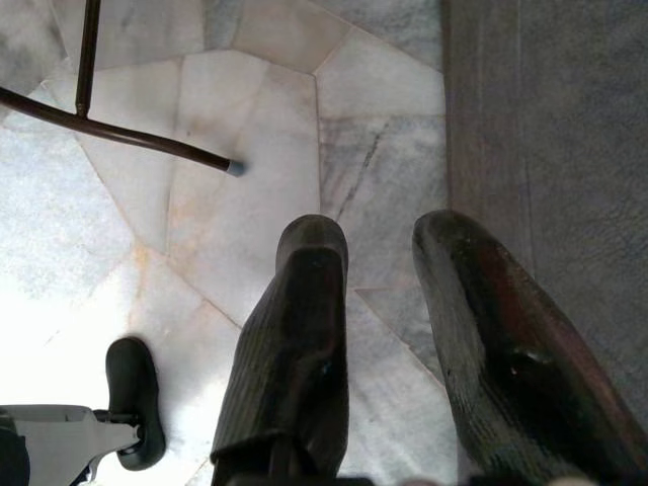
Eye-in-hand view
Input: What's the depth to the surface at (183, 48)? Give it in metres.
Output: Looks like 0.709 metres.
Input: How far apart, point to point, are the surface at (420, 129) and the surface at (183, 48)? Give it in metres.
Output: About 0.432 metres.
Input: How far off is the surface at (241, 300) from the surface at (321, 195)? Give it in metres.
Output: Looks like 0.211 metres.
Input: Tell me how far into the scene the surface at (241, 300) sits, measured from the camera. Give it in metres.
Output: Somewhere near 0.648 metres.
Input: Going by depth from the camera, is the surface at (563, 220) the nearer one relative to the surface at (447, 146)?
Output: yes
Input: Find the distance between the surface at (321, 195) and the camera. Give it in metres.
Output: The surface at (321, 195) sits about 0.672 metres away.
